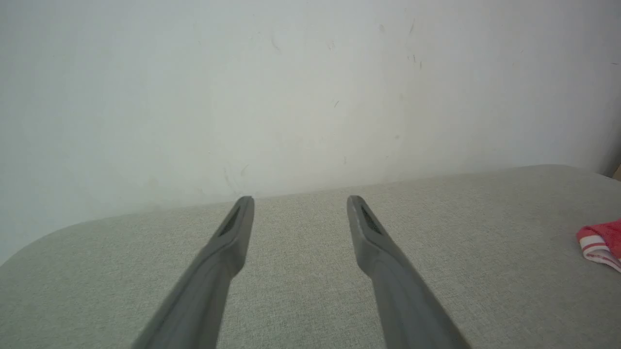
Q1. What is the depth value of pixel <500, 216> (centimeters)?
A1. Its depth is about 30.4 centimeters.

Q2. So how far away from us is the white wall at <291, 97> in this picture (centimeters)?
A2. Roughly 46.4 centimeters.

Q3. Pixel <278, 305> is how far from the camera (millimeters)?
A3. Roughly 203 millimeters from the viewpoint.

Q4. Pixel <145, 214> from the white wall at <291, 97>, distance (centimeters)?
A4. roughly 31.9 centimeters

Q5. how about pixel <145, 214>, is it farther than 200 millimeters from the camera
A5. yep

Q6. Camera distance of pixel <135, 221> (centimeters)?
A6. Roughly 35.1 centimeters from the viewpoint.

